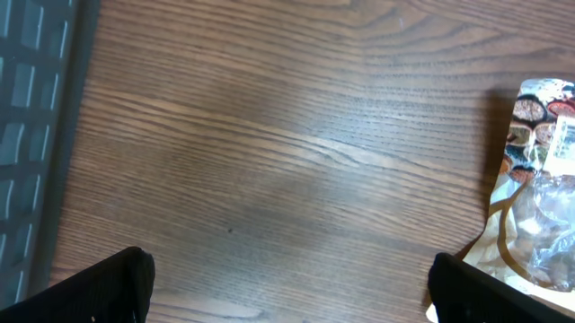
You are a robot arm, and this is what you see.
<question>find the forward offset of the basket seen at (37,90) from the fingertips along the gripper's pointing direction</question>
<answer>13.9 centimeters</answer>
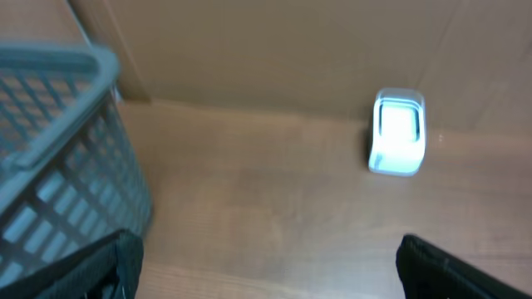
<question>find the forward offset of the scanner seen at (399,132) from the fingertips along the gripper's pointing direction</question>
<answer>36.6 centimeters</answer>
